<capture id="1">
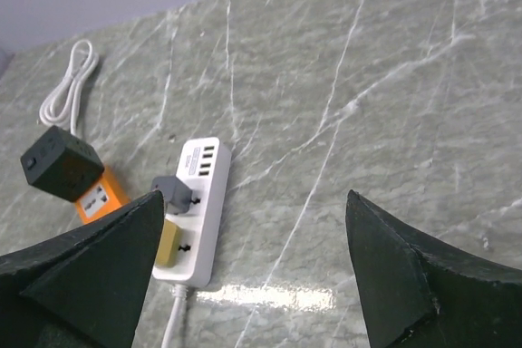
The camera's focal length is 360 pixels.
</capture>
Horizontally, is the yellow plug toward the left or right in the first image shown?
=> left
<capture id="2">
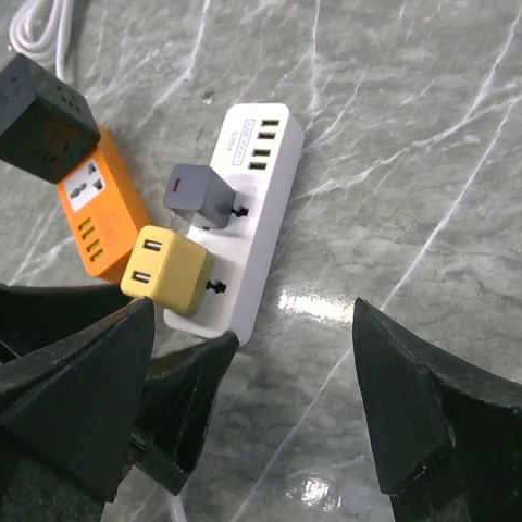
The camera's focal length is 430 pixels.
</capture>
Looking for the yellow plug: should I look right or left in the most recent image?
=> left
